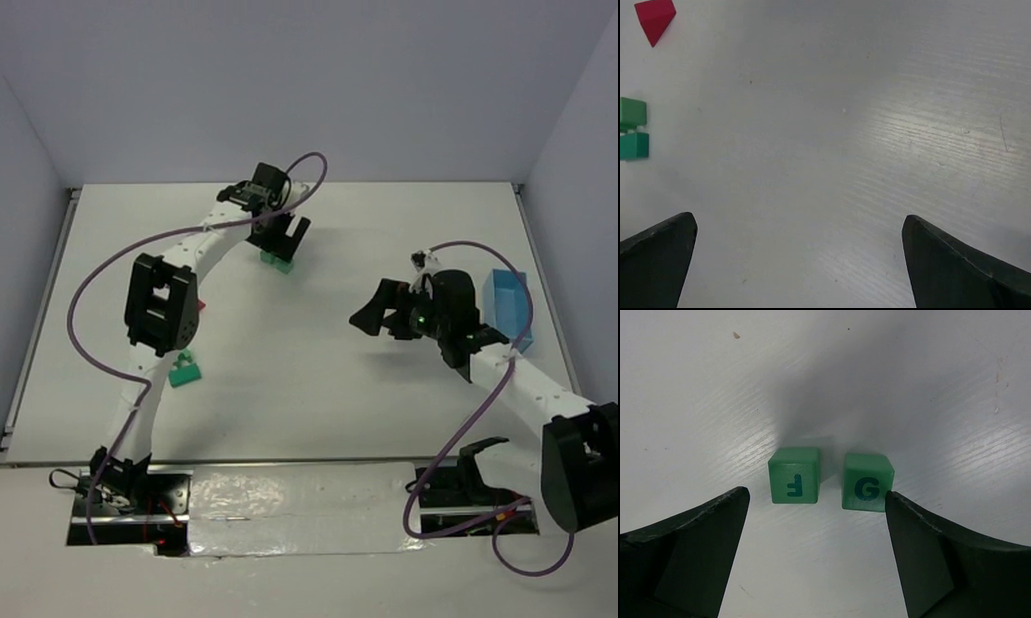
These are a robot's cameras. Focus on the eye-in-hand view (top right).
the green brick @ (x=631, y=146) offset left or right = left: 0.211m
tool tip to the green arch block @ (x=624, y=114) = 0.357m
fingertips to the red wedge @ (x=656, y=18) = 0.365m
